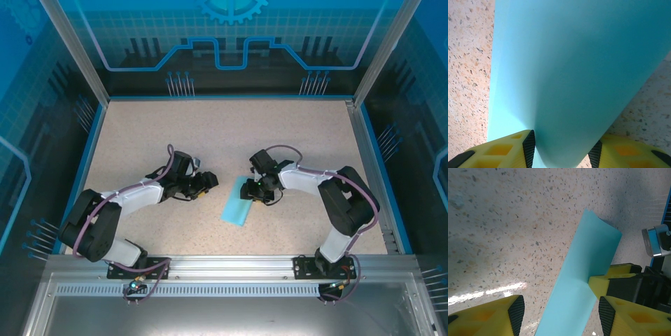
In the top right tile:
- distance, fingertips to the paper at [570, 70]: 47 mm
